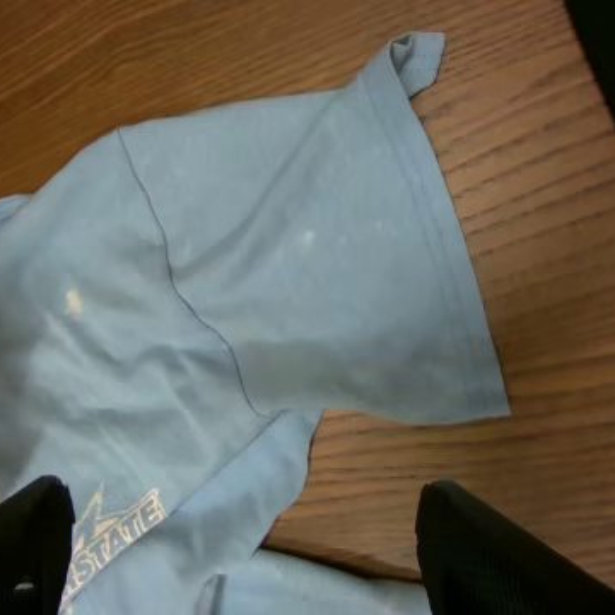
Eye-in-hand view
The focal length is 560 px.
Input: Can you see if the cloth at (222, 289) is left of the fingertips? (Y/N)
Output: Y
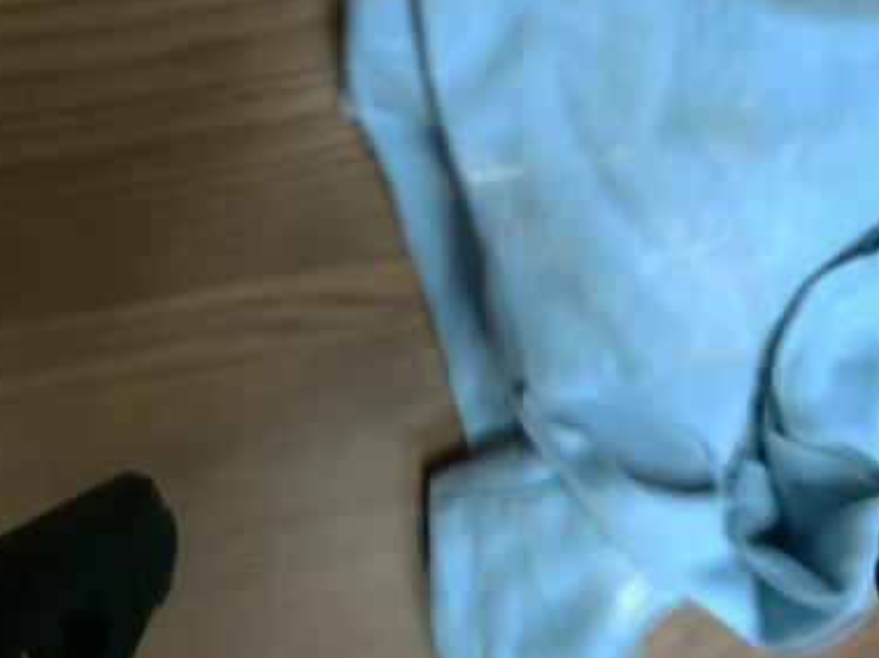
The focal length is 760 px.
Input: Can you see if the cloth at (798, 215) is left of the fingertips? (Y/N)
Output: N
